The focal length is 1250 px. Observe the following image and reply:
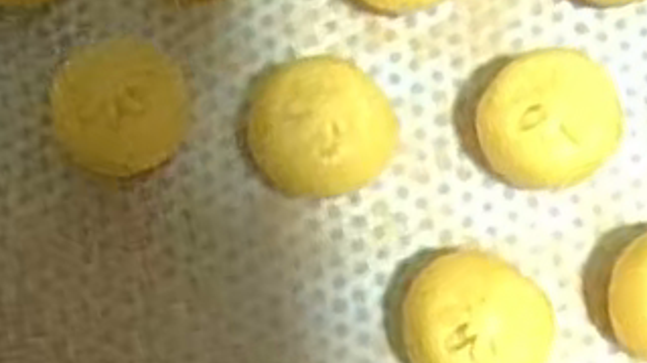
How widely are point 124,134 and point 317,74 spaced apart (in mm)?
40

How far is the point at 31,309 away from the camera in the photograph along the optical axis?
0.261m

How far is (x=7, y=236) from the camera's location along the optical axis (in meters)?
0.265

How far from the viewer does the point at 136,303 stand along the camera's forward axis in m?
0.262

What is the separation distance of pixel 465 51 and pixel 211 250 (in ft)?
0.229

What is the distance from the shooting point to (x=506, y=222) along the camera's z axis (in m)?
0.270

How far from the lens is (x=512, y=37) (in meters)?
0.278

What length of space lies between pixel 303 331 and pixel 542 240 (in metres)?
0.054

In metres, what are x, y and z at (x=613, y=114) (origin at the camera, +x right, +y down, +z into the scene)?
(0.057, -0.013, 0.257)

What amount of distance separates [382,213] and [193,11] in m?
0.061

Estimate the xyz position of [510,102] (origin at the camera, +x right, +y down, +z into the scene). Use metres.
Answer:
(0.037, -0.016, 0.254)

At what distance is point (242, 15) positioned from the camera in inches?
10.90

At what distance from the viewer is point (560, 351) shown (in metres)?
0.264

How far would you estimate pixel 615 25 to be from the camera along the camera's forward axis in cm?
28.0

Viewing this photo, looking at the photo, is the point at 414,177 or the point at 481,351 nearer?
the point at 481,351

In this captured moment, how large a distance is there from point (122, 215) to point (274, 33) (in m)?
0.052

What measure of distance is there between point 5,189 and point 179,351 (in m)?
0.052

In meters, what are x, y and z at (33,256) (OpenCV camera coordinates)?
(-0.062, 0.016, 0.264)

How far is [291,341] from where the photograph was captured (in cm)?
26.0
